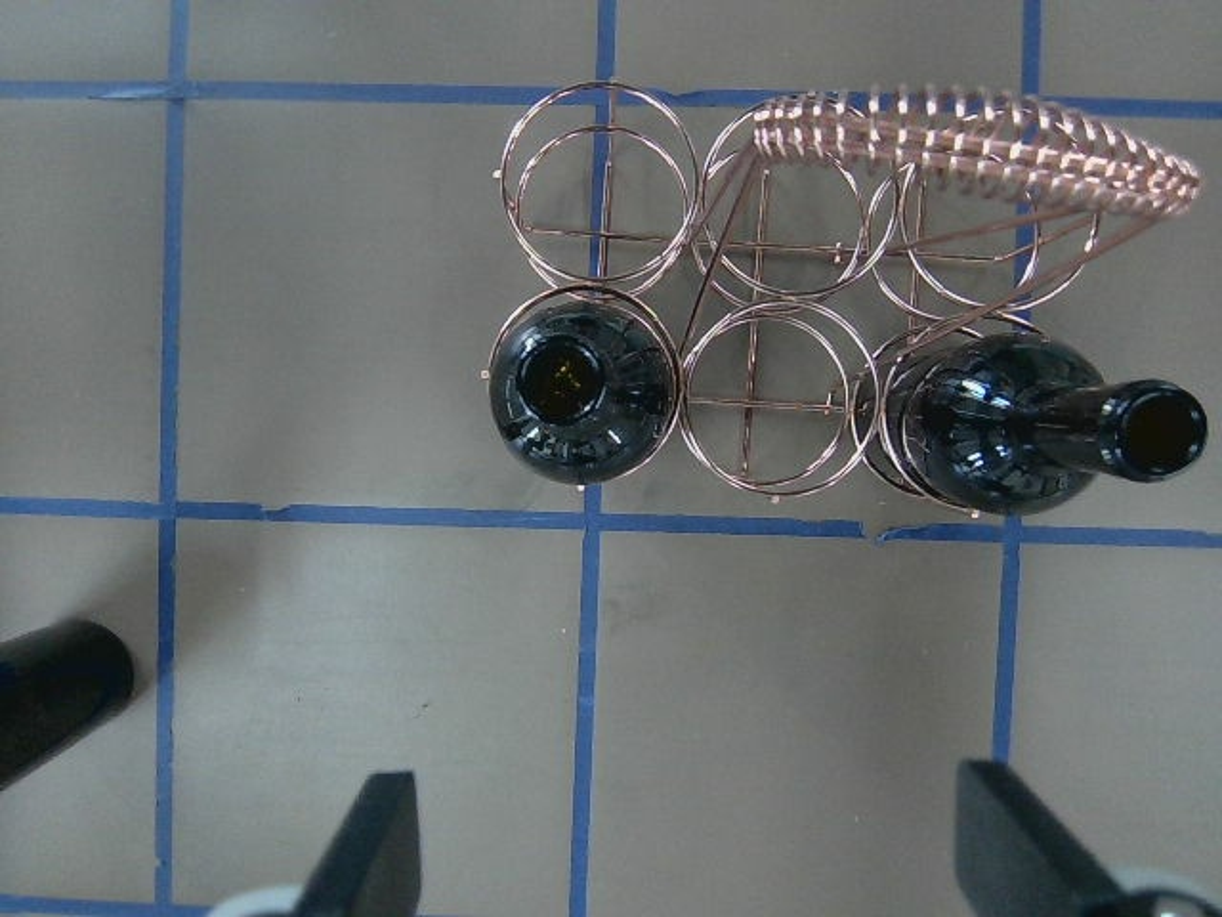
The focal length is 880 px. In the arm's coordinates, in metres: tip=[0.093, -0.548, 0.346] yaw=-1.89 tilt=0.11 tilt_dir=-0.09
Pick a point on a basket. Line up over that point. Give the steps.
Basket: at (955, 142)
Spot straight below the gripper: (655, 569)
Error right in the picture ≈ 0.056 m
Error up in the picture ≈ 0.120 m
Picture right, in the arm's axes = (cos(yaw), sin(yaw)) = (cos(-1.89), sin(-1.89)) = (-0.314, -0.949)
Picture up, in the arm's axes = (-sin(yaw), cos(yaw)) = (0.949, -0.314)
Move = error right · picture right + error up · picture up = 0.056 · (-0.314, -0.949) + 0.120 · (0.949, -0.314) = (0.096, -0.091) m
Goal = tip + move = (0.093, -0.548) + (0.096, -0.091) = (0.189, -0.639) m
Length of the move = √(0.096² + (-0.091)²) = 0.132 m
Lined up to begin with (within 0.02 m)? 0.132 ≥ 0.02, so no
